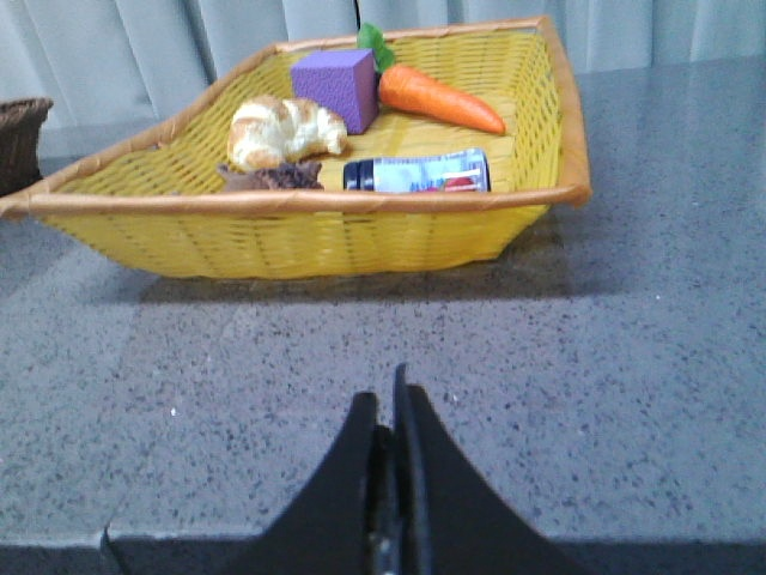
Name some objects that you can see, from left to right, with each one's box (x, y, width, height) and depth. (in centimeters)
1. yellow basket: [0, 17, 591, 261]; 28.2 cm
2. dark brown object: [218, 161, 105, 31]; 38.7 cm
3. croissant: [227, 95, 120, 76]; 45.8 cm
4. purple box: [291, 49, 87, 85]; 51.0 cm
5. orange carrot: [379, 63, 126, 71]; 53.4 cm

